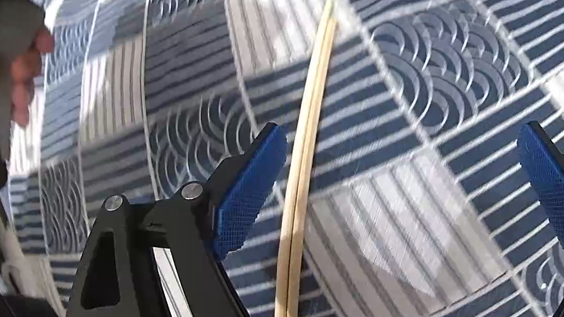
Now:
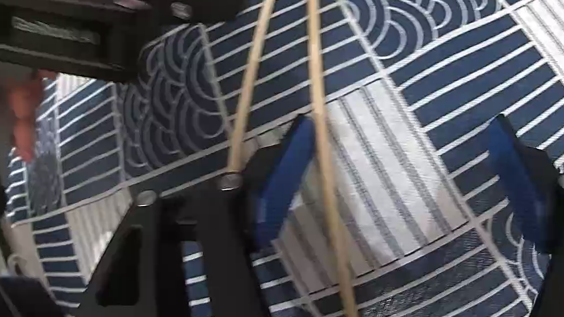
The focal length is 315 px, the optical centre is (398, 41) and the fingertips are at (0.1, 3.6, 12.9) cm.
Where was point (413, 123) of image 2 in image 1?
[459, 191]
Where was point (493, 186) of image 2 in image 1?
[528, 240]
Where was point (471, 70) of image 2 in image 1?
[508, 141]
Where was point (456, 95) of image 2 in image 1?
[496, 165]
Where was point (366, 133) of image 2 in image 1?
[415, 199]
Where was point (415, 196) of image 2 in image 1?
[460, 254]
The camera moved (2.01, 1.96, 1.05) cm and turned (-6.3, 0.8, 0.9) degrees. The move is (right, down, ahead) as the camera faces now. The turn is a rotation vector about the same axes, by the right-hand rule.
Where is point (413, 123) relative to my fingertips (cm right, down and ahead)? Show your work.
Same point in image 1: (459, 191)
Lens distortion: too large to triangulate
Depth by eye: about 12.6 cm
Right of the camera = (x - centre x) * depth / focal length = (413 - 398) * 12.6 / 315 = 0.6 cm
Down from the camera = (y - centre y) * depth / focal length = (123 - 41) * 12.6 / 315 = 3.3 cm
Offset = (right, down, depth) - fingertips = (0.6, 3.3, 12.6) - (0.1, 3.6, 12.9) = (0.5, -0.3, -0.3) cm
Between the fingers? yes
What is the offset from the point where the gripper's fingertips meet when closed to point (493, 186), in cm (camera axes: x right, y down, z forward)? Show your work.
Same point in image 1: (528, 240)
Lens distortion: too large to triangulate
Depth by eye: about 11.3 cm
Right of the camera: about 3.9 cm
Down from the camera: about 5.8 cm
Offset = (right, down, depth) - fingertips = (3.9, 5.8, 11.3) - (0.1, 3.6, 12.9) = (3.8, 2.2, -1.6) cm
Between the fingers? maybe
